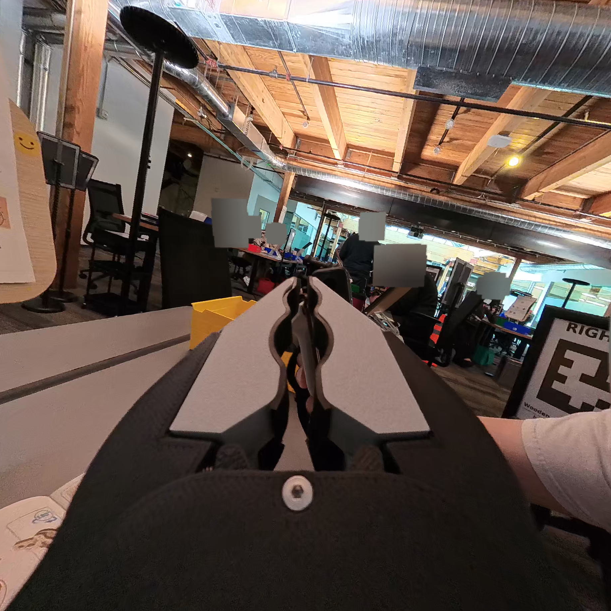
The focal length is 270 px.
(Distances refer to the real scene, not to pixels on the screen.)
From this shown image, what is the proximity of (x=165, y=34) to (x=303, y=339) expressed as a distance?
2.16 metres

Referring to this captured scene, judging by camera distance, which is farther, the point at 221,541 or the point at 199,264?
the point at 199,264

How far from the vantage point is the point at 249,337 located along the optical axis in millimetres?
94

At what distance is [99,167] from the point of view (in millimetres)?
4334

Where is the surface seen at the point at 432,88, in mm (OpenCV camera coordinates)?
(1068, -1822, 2274)

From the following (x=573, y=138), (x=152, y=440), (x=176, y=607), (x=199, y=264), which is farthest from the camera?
(x=573, y=138)

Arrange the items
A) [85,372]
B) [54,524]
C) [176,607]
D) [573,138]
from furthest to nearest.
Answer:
1. [573,138]
2. [85,372]
3. [54,524]
4. [176,607]

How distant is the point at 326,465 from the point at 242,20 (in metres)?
3.19

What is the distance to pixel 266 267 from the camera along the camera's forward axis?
196.17 inches

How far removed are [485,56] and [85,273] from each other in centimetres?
420.5

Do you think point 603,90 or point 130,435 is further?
point 603,90

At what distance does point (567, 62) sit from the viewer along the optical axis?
175.0 centimetres

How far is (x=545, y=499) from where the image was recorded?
0.32 m

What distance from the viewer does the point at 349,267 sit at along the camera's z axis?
344.4 centimetres

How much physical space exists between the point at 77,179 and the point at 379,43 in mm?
2586

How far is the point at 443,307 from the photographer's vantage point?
1.86 metres

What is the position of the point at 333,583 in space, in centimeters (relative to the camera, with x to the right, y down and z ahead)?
(0.4, 4.2, 4.0)

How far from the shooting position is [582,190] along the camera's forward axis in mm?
4707

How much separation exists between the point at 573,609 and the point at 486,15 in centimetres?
277.8

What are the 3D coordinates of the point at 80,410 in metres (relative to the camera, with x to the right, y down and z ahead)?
(-0.284, 0.132, 0.337)

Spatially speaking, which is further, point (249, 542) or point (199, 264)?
point (199, 264)

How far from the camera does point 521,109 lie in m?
2.96

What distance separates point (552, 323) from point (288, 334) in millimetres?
784
